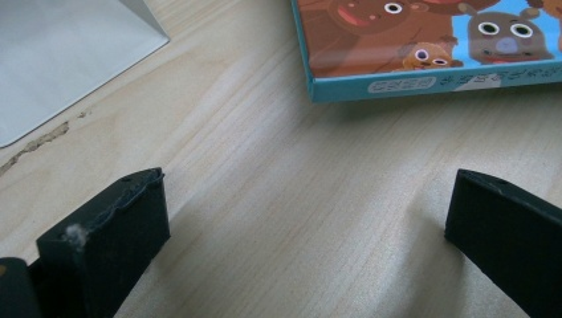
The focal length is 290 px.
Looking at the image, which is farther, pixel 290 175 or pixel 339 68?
pixel 290 175

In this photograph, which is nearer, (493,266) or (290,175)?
(493,266)

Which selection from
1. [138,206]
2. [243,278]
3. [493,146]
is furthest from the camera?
[493,146]

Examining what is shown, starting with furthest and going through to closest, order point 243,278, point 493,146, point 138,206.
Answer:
point 493,146, point 243,278, point 138,206

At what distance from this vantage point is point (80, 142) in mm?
111

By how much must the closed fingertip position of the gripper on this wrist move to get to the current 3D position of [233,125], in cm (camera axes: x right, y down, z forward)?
(-2.8, -2.1, 0.1)

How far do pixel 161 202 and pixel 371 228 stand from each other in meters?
0.067

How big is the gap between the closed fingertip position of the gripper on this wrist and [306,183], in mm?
10

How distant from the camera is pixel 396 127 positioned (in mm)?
115

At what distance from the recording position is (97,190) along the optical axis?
0.102 m

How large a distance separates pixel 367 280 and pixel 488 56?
0.076 metres

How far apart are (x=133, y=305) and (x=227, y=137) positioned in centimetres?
6.3

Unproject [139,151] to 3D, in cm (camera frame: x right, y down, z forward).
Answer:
(-5.4, -0.3, 10.9)

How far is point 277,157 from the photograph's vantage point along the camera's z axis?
0.356 ft

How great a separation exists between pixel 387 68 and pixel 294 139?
4.3 centimetres

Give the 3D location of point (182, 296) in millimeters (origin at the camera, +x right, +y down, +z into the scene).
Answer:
(-30, 42, 87)

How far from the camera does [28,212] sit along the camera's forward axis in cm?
9.8

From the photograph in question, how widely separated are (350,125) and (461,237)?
2.16 inches

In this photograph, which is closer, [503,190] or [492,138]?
[503,190]

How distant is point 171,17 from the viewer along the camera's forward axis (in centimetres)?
14.4

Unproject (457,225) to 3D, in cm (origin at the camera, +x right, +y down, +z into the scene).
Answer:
(5.0, 1.9, 8.1)

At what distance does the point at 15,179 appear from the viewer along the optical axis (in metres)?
0.104

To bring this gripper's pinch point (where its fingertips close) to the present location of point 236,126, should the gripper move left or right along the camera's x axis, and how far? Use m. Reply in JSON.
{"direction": "left", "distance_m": 0.027}

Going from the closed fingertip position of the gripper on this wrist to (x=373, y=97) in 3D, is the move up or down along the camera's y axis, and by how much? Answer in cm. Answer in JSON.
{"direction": "up", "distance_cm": 2.6}

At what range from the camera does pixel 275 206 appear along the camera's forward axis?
0.100 metres

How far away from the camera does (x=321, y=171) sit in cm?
10.6

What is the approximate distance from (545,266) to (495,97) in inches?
3.39
